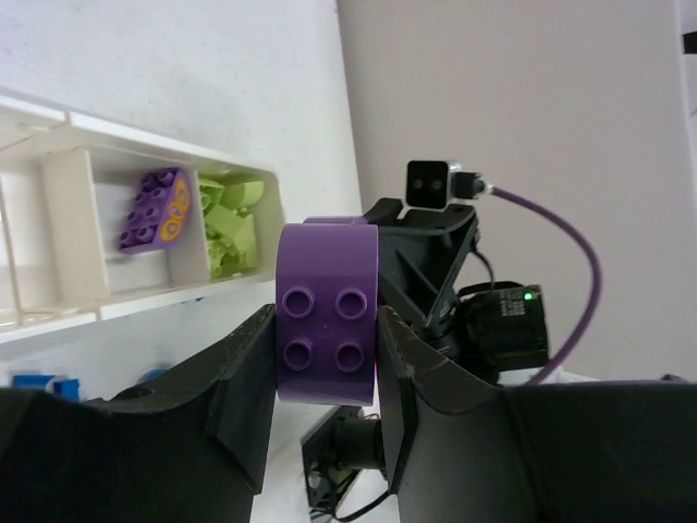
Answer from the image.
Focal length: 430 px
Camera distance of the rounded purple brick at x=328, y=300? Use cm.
13.4
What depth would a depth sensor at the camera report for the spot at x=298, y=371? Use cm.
13.5
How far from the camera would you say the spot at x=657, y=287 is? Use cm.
68.5
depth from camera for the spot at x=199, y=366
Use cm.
9.0
